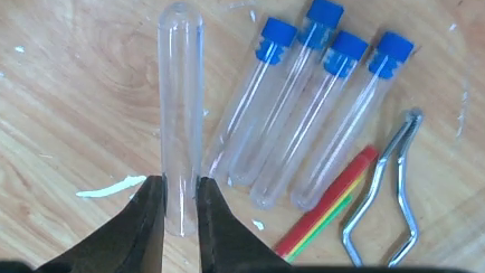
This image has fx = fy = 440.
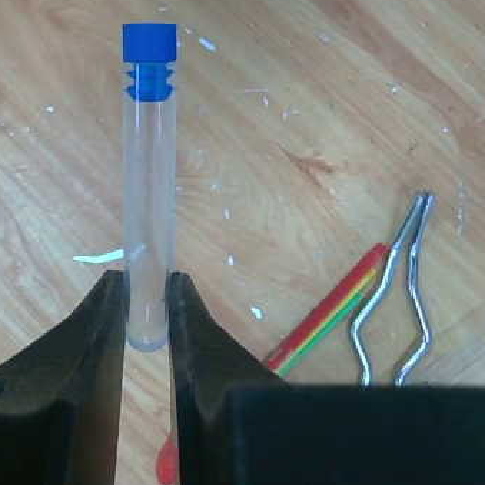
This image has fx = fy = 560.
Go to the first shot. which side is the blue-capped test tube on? right
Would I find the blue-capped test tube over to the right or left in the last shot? left
